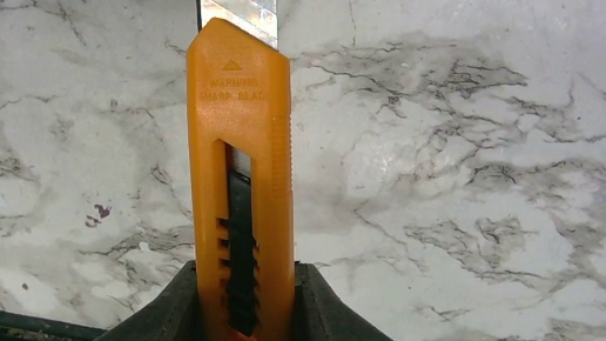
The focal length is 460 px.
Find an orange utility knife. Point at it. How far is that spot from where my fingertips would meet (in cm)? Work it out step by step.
Where the fingertips would meet: at (258, 273), depth: about 14.9 cm
Orange utility knife: at (240, 77), depth: about 9.6 cm
Forward = object depth - fingertip depth = 9.6 - 14.9 = -5.3 cm
Right of the fingertips: about -0.2 cm
Down from the fingertips: about -4.8 cm
Total distance = sqrt(forward^2 + right^2 + down^2) = sqrt((-5.3)^2 + (-0.2)^2 + (-4.8)^2) = 7.2 cm
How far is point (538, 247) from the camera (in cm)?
27.1
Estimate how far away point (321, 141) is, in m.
0.255
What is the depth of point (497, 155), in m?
0.250
